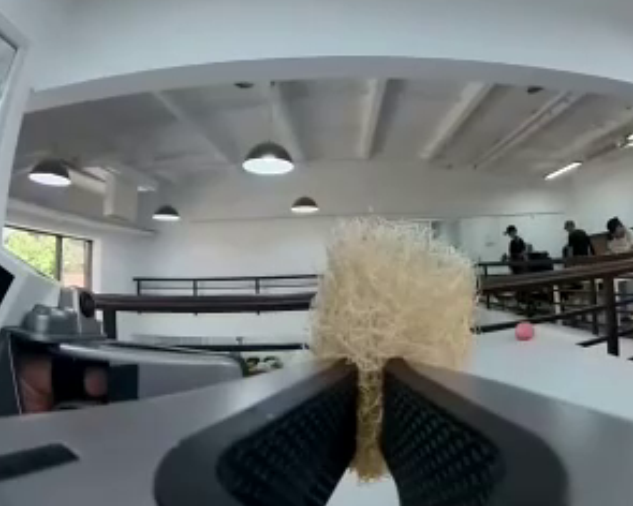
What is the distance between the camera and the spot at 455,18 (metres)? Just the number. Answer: 1.47
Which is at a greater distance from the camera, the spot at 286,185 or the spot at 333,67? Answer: spot at 286,185
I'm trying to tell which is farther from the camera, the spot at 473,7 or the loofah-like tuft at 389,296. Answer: spot at 473,7
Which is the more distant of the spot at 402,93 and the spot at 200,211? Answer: spot at 200,211
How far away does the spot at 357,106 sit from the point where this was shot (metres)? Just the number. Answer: 5.04
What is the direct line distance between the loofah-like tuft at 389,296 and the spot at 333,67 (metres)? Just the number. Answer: 1.81
